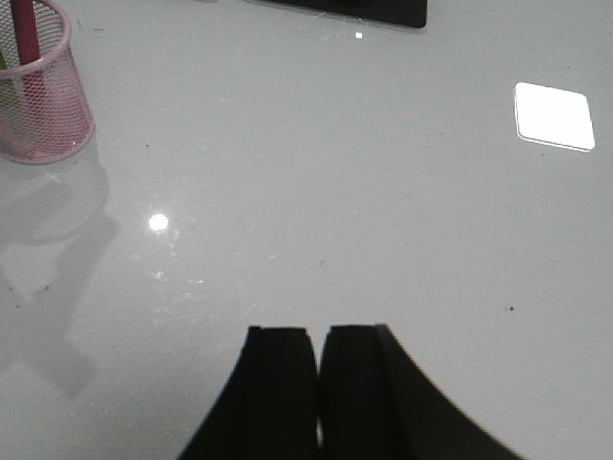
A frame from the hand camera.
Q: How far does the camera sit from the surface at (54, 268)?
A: Its depth is about 39.8 centimetres.
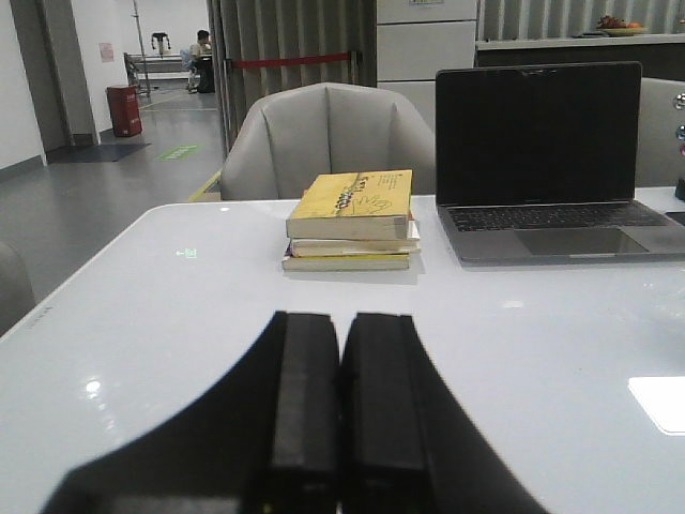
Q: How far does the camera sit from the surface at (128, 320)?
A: Its depth is about 53.9 centimetres.
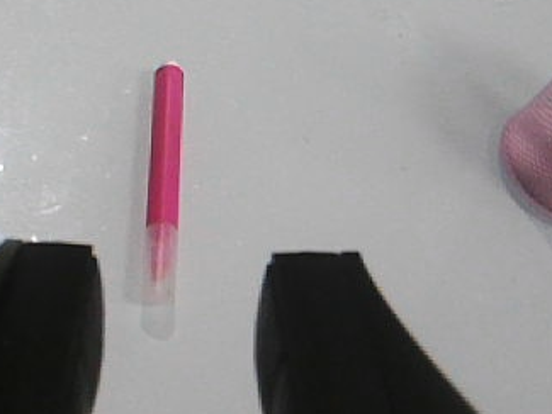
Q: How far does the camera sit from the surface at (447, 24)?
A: Its depth is about 51.9 centimetres.
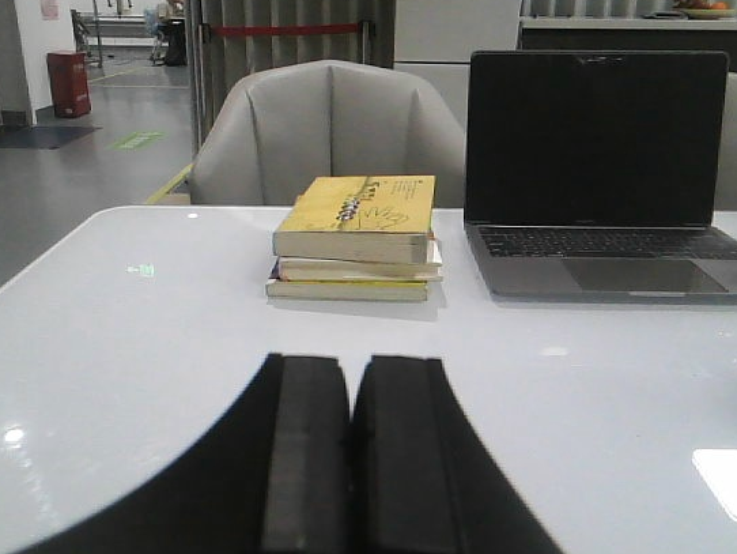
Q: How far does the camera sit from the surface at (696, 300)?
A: Its depth is about 63.8 centimetres.
